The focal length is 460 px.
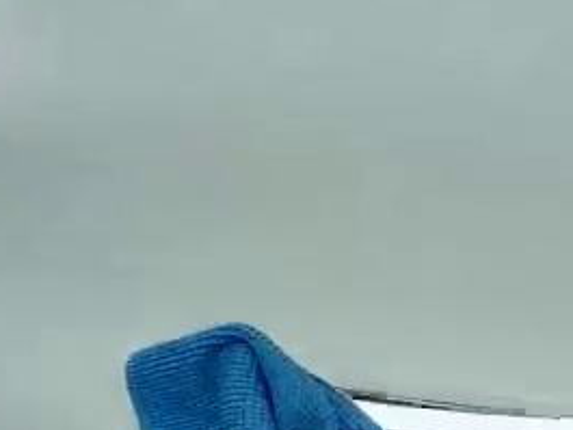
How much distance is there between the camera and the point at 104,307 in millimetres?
169

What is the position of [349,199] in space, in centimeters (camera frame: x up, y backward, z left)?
(0.6, -18.1, -2.5)

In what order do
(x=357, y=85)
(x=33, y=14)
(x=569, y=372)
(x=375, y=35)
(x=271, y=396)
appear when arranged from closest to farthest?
1. (x=271, y=396)
2. (x=569, y=372)
3. (x=357, y=85)
4. (x=375, y=35)
5. (x=33, y=14)

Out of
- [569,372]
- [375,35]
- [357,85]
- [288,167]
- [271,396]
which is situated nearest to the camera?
[271,396]

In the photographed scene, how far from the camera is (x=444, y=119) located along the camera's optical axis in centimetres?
19.8

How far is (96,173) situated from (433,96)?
0.168 m

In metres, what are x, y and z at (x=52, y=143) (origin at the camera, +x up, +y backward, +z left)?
(0.043, -0.229, 0.129)

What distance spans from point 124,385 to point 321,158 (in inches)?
4.80

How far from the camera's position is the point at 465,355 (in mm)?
141

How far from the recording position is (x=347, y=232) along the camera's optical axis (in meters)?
0.173

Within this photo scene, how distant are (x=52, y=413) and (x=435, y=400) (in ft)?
0.462

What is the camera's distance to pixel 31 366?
0.158 metres

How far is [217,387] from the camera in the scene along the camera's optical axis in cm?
11.7

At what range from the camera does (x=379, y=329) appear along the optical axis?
0.151 metres

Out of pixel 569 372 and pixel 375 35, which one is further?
pixel 375 35

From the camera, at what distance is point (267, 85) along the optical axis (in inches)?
8.85

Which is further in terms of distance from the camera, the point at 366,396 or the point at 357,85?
the point at 357,85

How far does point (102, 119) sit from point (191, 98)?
0.052 m

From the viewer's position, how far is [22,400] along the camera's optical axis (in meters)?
0.150

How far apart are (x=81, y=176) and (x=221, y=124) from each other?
75 millimetres

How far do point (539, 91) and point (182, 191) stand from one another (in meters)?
0.184

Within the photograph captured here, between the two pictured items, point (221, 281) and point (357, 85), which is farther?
point (357, 85)

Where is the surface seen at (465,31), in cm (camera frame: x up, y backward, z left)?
(10.7, -23.4, -10.5)
